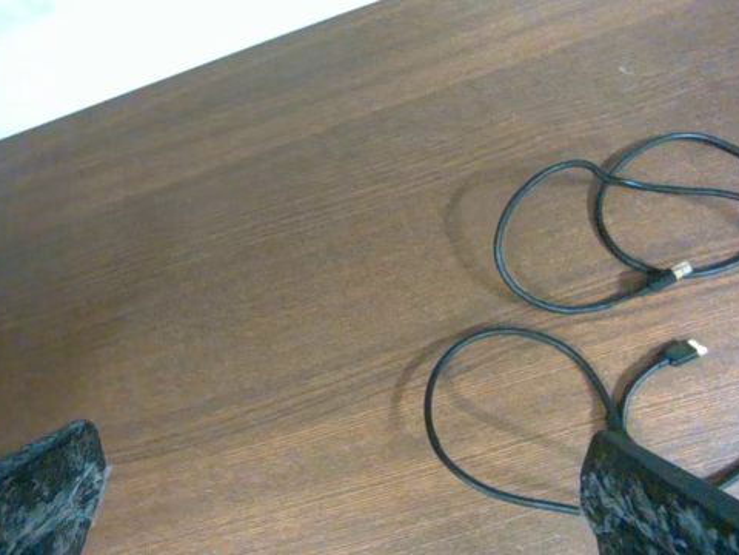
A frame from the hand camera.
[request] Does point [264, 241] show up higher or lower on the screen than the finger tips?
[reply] higher
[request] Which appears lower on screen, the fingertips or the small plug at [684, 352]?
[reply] the fingertips
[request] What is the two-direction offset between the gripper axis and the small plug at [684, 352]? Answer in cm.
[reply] 25.0 cm to the right; 14.2 cm down
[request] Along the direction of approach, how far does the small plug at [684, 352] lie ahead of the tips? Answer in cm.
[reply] 24.0 cm
